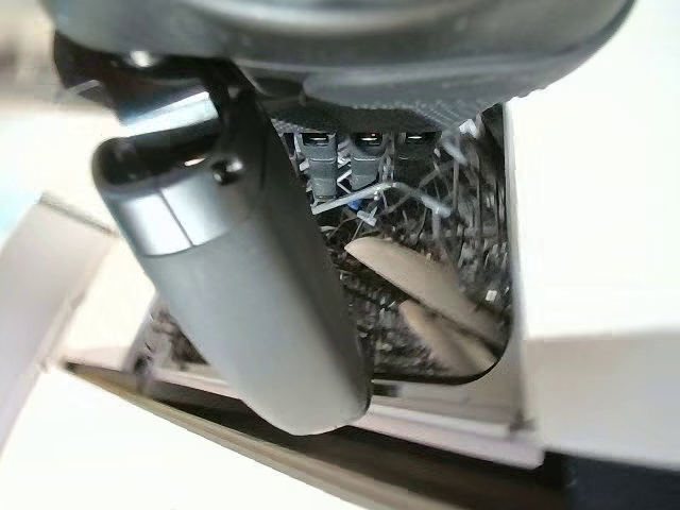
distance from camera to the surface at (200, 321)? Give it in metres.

Depth: 0.066 m.

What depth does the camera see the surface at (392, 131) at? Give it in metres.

I'd say 0.083 m.

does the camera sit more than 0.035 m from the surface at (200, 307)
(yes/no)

yes

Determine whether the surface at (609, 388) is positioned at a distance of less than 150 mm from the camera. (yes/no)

yes

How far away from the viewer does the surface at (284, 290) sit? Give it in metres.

Around 0.064 m.

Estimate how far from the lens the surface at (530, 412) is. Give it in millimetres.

I'd say 99 mm.

